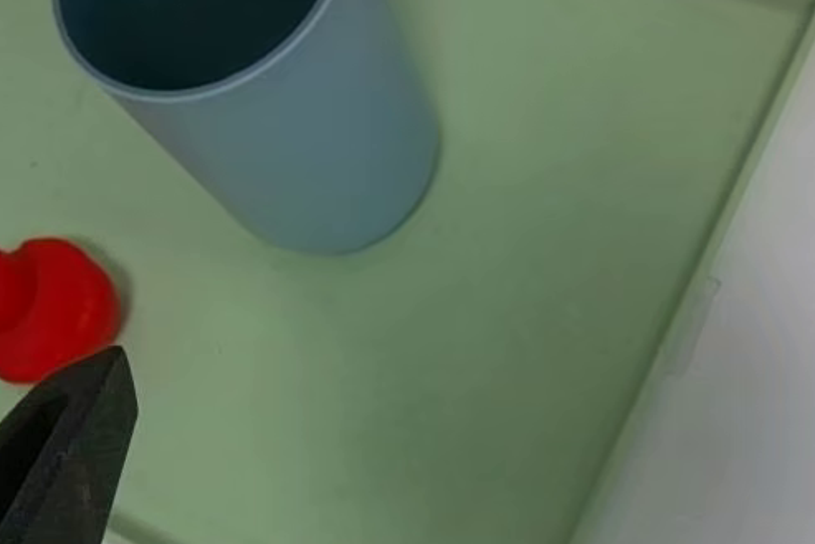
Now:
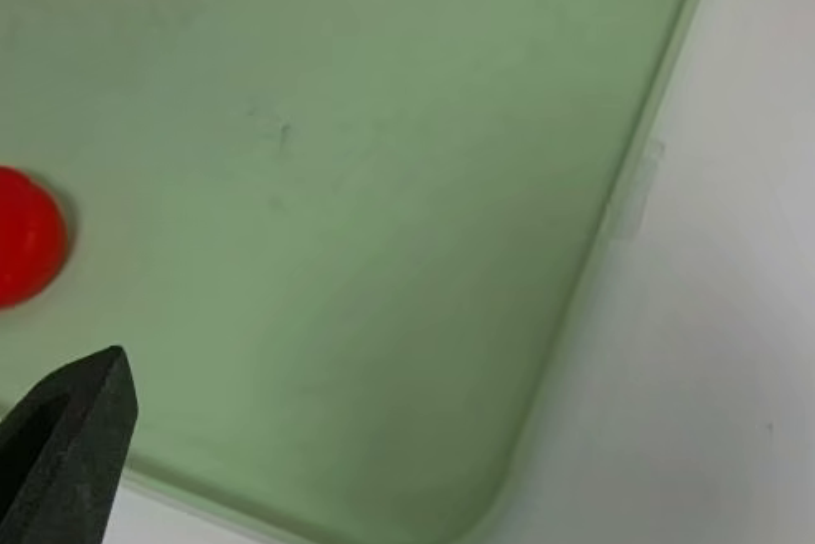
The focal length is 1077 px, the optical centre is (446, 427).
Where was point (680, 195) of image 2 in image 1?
[735, 337]
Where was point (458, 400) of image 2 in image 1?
[499, 524]
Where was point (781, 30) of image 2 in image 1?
out of view
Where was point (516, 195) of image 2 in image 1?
[572, 320]
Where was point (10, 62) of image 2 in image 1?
[76, 128]
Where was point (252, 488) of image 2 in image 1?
out of view
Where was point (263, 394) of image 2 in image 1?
[305, 496]
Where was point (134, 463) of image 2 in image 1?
out of view
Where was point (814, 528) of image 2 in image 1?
out of view
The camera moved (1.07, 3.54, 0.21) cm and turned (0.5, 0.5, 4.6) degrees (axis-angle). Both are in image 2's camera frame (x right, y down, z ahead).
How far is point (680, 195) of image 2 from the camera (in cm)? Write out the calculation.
Match in image 1: (735, 337)
Lens distortion: small
Corrected for the turn = (735, 337) rotated by (-0.5, -0.5, -4.6) degrees = (717, 324)
Shift in y = 324 - 195 = 129 px
Pixels from centre = 324 - 427 = -103 px
Depth = (focal length × move down - pixels from centre × move ahead) / shift = (1077 × 3.54 - (-103) × 0.21) / 129 = (3812.58 - (-21.63)) / 129 = 3834.21 / 129 = 29.7 cm
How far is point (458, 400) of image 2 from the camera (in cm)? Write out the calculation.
Match in image 1: (499, 524)
Lens distortion: small
Corrected for the turn = (499, 524) rotated by (-0.5, -0.5, -4.6) degrees = (498, 529)
Shift in y = 529 - 400 = 129 px
Pixels from centre = 529 - 427 = 102 px
Depth = (focal length × move down - pixels from centre × move ahead) / shift = (1077 × 3.54 - 102 × 0.21) / 129 = (3812.58 - 21.42) / 129 = 3791.16 / 129 = 29.4 cm
